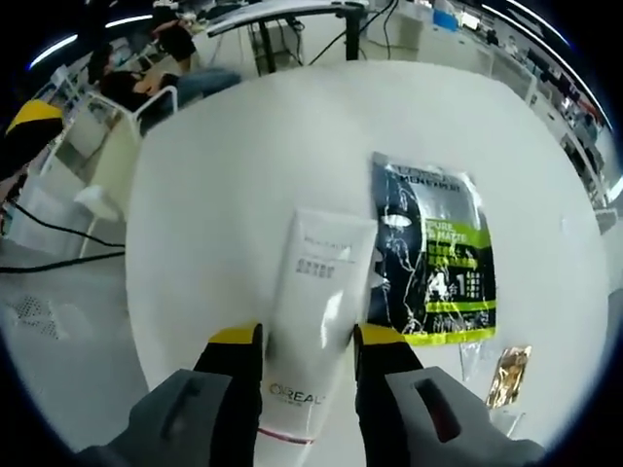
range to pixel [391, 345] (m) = 0.08
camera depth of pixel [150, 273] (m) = 0.15
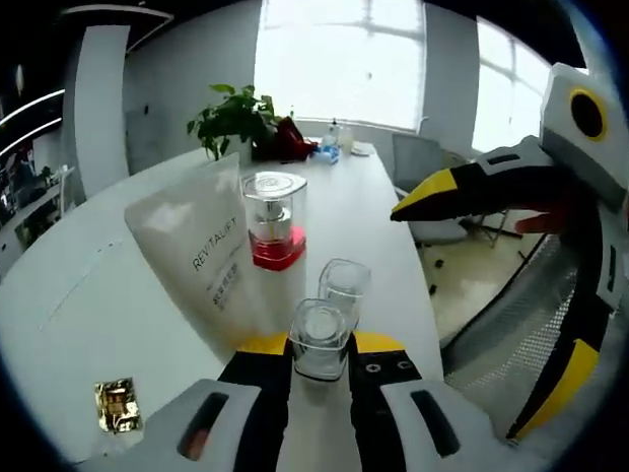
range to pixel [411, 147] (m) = 1.27
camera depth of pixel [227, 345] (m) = 0.09
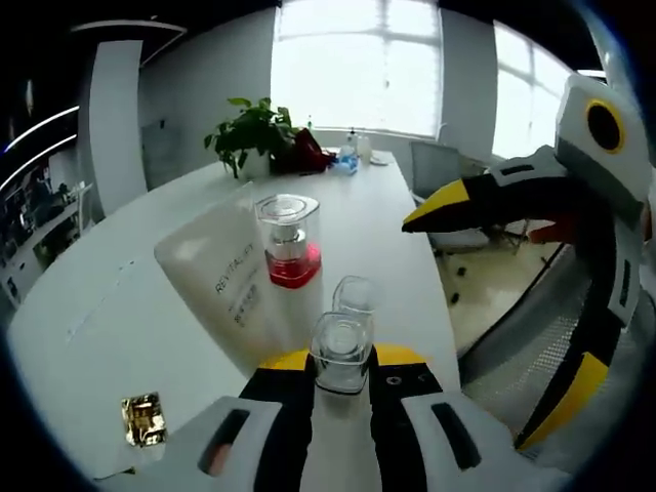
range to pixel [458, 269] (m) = 1.58
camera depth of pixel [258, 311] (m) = 0.10
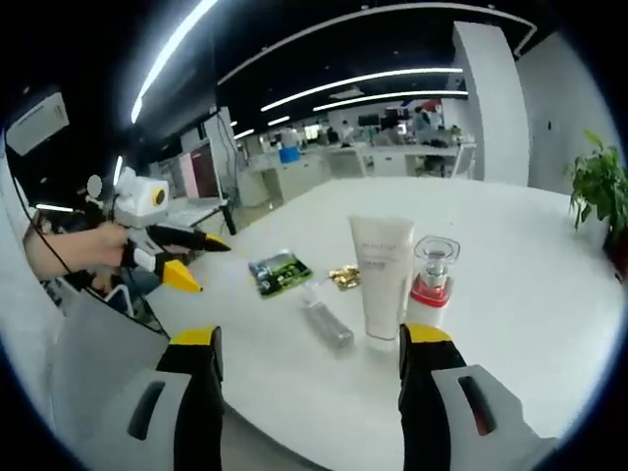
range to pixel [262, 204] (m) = 3.96
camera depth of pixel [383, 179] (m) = 1.07
